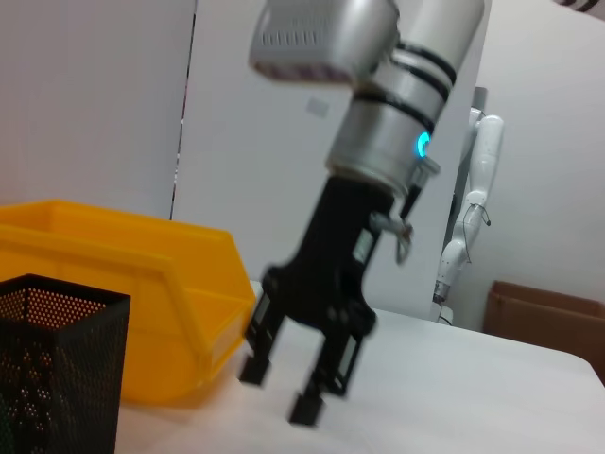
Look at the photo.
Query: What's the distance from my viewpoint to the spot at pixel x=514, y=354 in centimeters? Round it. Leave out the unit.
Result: 69
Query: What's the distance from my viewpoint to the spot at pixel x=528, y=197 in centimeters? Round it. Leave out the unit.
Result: 268
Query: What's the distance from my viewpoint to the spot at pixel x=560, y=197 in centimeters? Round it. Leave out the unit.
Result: 266
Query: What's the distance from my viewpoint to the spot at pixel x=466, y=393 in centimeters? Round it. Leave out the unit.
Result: 55
